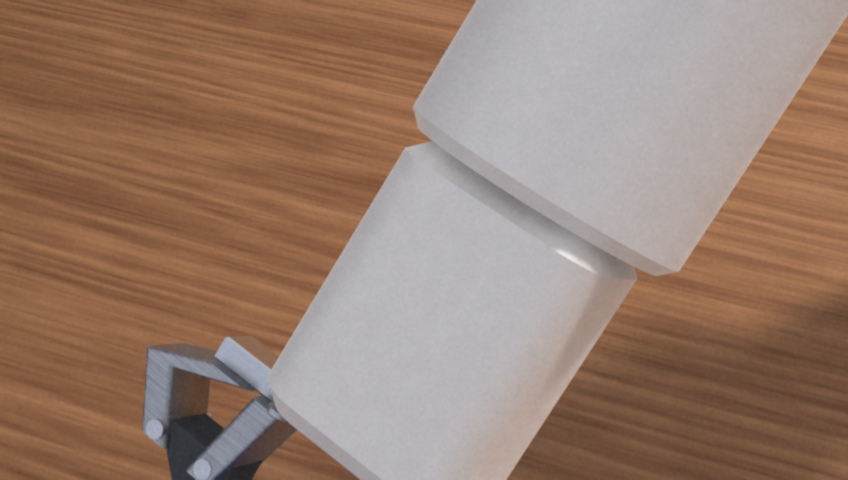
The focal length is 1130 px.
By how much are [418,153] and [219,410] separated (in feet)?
0.744

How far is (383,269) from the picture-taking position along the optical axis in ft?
0.714

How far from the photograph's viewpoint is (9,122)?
0.534m

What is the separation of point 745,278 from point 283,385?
284 millimetres

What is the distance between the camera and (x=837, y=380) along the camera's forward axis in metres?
0.424

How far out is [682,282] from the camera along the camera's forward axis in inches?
18.07

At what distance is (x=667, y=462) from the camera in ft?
1.313

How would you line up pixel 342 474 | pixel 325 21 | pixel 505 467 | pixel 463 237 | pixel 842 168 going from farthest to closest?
pixel 325 21, pixel 842 168, pixel 342 474, pixel 505 467, pixel 463 237

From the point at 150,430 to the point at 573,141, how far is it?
119 millimetres

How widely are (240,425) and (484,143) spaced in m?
0.087

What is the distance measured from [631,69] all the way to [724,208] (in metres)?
0.303

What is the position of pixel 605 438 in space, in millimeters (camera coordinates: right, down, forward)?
(66, 72, 407)

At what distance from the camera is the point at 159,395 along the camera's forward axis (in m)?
0.256

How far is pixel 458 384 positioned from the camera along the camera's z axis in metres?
0.211

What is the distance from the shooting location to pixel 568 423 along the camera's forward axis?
0.412 meters

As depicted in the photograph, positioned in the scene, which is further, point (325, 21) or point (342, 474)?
point (325, 21)

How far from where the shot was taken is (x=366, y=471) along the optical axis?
0.218m

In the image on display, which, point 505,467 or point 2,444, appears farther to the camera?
point 2,444

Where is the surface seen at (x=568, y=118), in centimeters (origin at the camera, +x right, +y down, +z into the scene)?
(2.6, -2.2, 20.3)

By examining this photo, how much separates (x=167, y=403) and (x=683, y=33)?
0.139m

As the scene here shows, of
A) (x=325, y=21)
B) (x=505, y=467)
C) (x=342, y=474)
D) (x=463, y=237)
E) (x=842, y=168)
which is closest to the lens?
(x=463, y=237)

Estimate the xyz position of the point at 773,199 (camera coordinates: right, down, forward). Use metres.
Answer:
(0.153, -0.018, 0.492)
